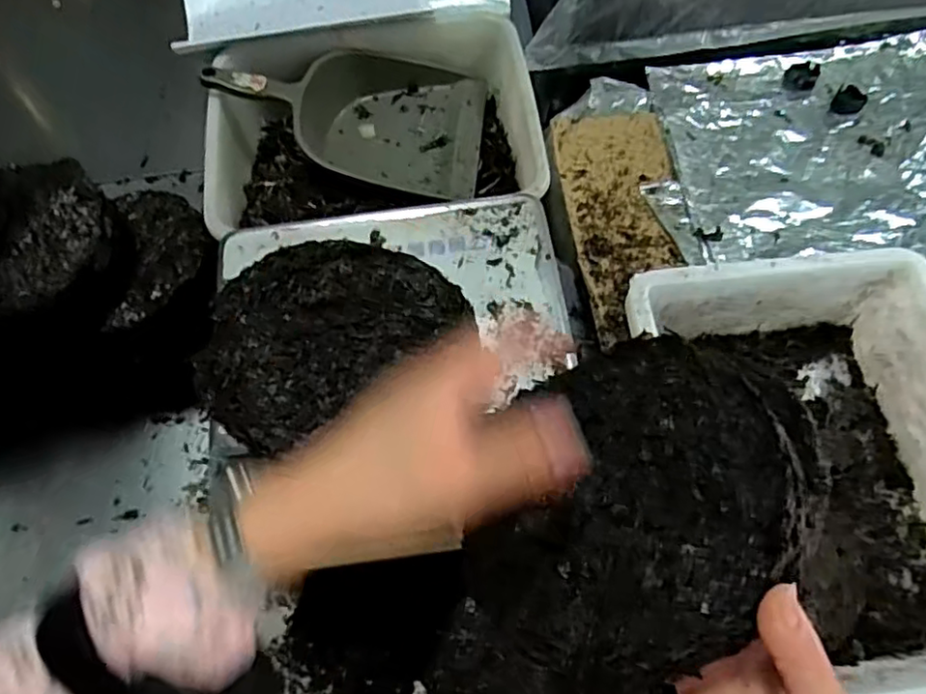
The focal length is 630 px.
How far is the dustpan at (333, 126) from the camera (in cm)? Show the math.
Edges: (200, 79), (480, 142)
Physical size ≈ 37.1 cm
Size in pixels = √((480 − 200)² + (142 − 79)²) = 287 px
Distance from the camera = focal length × physical size ÷ size in pixels = 630 × 37.1 ÷ 287 = 81.4 cm
